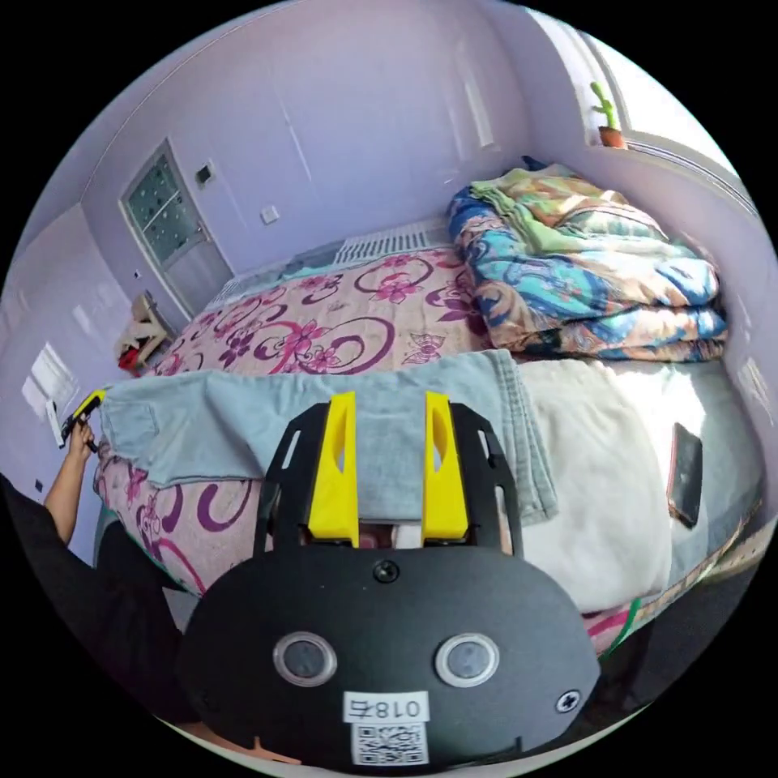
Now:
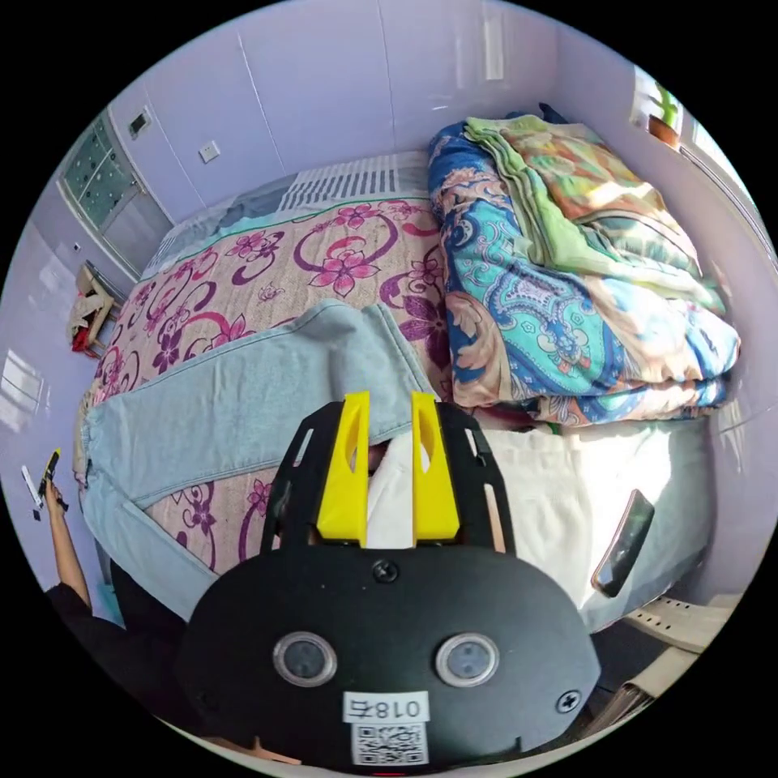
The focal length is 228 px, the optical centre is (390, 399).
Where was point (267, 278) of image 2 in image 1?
[334, 298]
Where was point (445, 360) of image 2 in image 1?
[481, 329]
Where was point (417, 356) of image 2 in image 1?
[459, 330]
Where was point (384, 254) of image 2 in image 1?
[425, 280]
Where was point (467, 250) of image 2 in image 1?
[484, 257]
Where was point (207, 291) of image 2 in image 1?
[279, 309]
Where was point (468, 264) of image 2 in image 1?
[486, 265]
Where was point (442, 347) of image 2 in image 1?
[478, 322]
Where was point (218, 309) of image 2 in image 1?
[290, 319]
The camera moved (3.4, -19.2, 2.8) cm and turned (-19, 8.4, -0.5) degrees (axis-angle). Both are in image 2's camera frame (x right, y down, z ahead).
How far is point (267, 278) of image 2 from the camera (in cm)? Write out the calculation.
In image 1: (334, 298)
Lens distortion: too large to triangulate
Estimated depth ≈ 41.2 cm
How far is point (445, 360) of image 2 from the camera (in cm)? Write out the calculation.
In image 1: (481, 329)
Lens distortion: small
Without the rotation = (481, 329) rotated by (19, -8.4, 0.5) degrees = (457, 240)
Shift in y = 240 - 360 = -120 px
Pixels from centre = 240 - 399 = -159 px
Depth = (focal length · move down - pixels from centre · move ahead) / shift = (228 · (-19.2) - (-159) · 2.8) / (-120) = (-4377.6 - (-445.2)) / (-120) = -3932.4 / (-120) = 32.8 cm
